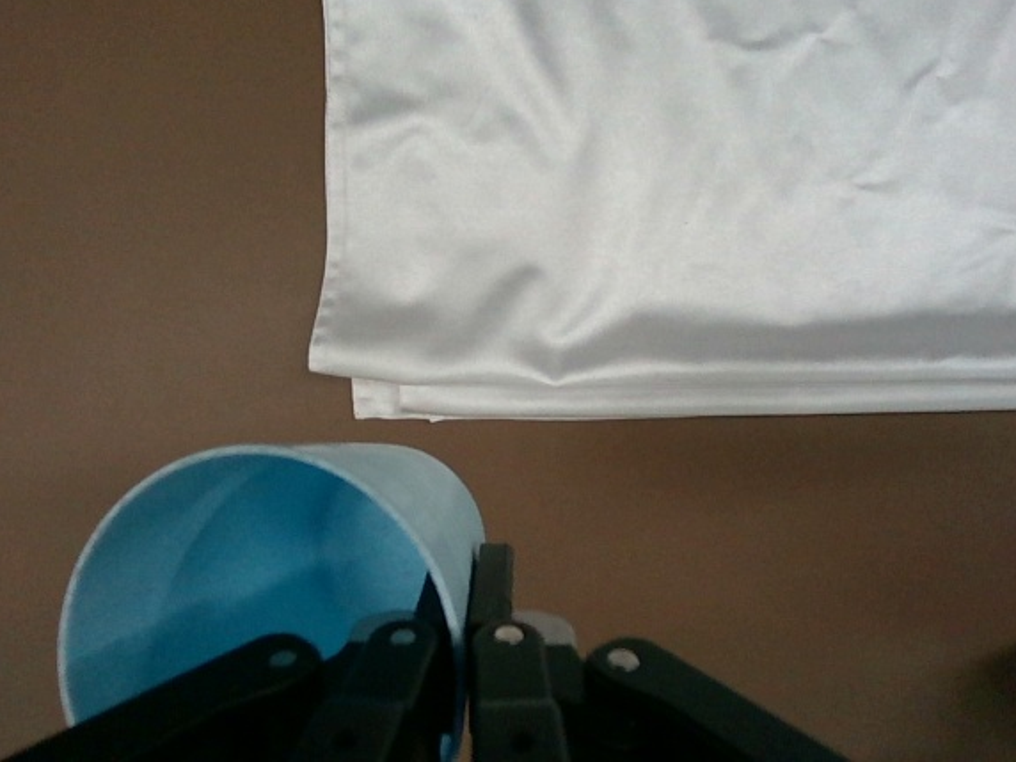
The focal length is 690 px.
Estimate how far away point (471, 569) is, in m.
0.15
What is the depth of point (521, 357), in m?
0.39
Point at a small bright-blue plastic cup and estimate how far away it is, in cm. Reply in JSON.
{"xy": [244, 544], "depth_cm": 17.2}
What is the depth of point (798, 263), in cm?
38.7
